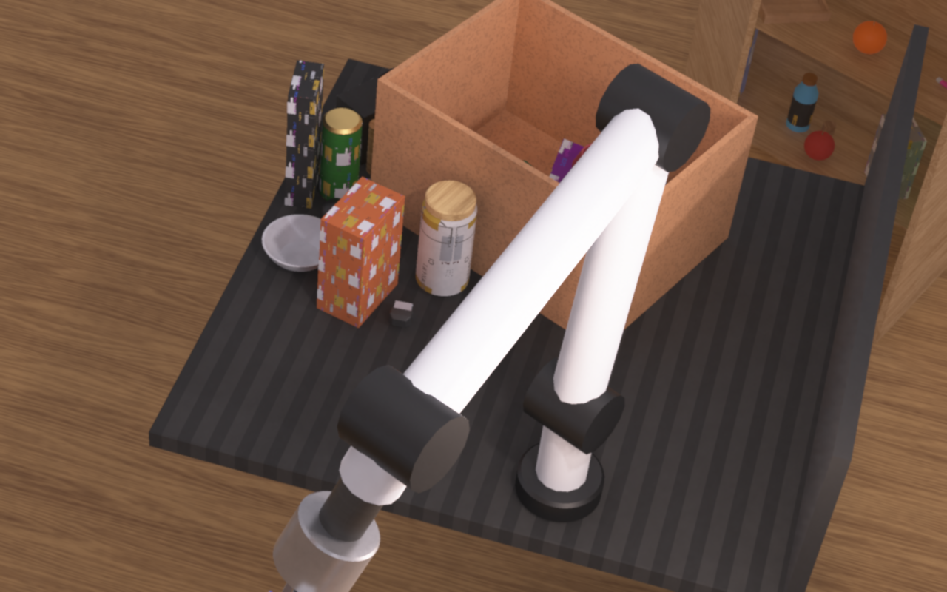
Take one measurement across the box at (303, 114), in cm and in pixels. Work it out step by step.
True size ≈ 20.8 cm
Opposite edges: (300, 207), (306, 61)
Apparent size = √((306 - 300)² + (207 - 61)²) = 146 px
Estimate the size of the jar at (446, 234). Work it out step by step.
True size ≈ 15.9 cm
Opposite edges: (441, 295), (452, 180)
Apparent size = √((452 - 441)² + (295 - 180)²) = 116 px
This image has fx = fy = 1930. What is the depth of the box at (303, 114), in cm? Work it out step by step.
Depth = focal length · true size / apparent size = 1930 · 20.8 / 146 = 275.0 cm
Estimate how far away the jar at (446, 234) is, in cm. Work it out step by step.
Depth = focal length · true size / apparent size = 1930 · 15.9 / 116 = 264.5 cm
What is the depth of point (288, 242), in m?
2.599
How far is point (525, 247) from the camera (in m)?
1.826
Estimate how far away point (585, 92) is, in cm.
270.9
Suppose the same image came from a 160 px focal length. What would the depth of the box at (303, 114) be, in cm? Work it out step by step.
Depth = focal length · true size / apparent size = 160 · 20.8 / 146 = 22.8 cm
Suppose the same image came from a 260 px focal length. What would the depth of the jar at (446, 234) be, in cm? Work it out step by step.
Depth = focal length · true size / apparent size = 260 · 15.9 / 116 = 35.6 cm
